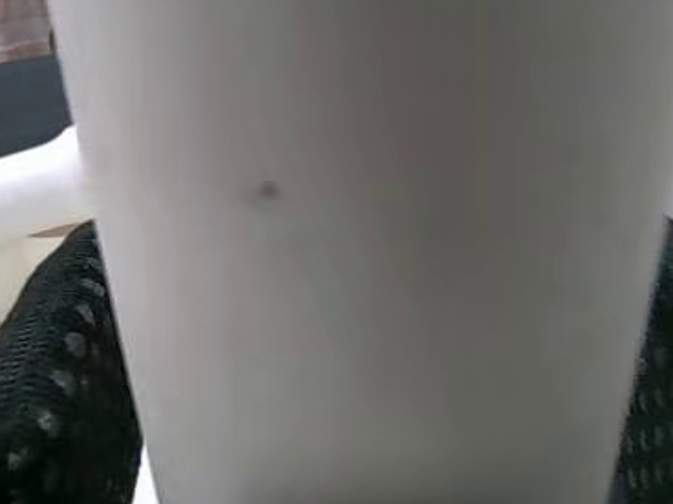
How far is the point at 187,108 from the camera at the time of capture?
4.7 cm

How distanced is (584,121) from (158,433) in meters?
0.039

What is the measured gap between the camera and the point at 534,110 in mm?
45

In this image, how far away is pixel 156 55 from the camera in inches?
1.80

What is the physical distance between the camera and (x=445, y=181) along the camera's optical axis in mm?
47

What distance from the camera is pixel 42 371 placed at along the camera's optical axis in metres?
0.063

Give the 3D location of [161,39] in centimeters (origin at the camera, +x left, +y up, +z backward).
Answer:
(1.1, 1.3, -4.5)

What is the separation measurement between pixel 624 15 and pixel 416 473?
3.4 cm

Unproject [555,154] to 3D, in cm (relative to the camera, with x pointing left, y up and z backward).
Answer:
(-1.4, 0.6, -4.6)

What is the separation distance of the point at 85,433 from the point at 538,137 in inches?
1.79

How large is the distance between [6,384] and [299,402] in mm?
26

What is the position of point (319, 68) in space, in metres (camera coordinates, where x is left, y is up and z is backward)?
(0.001, 0.011, -0.043)

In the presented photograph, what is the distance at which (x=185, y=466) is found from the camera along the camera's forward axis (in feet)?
0.193

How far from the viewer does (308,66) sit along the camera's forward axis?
43mm

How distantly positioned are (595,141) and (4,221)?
0.277 meters

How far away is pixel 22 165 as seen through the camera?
289 mm

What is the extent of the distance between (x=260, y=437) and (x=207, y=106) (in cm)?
2.5

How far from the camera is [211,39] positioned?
4.4 centimetres
